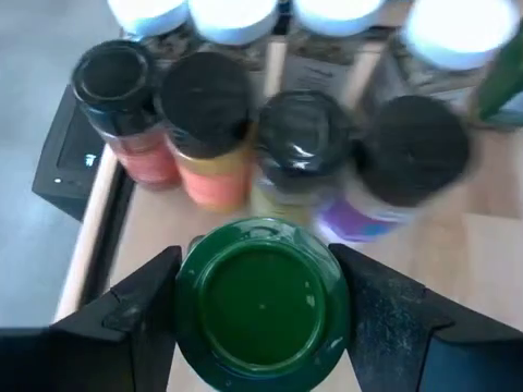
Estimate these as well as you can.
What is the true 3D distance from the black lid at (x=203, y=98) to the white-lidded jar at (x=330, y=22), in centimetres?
8.3
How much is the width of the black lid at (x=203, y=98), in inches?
1.6
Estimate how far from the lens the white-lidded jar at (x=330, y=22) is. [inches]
7.1
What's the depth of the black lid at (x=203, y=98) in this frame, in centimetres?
15.7
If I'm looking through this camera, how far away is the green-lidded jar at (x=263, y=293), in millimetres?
81
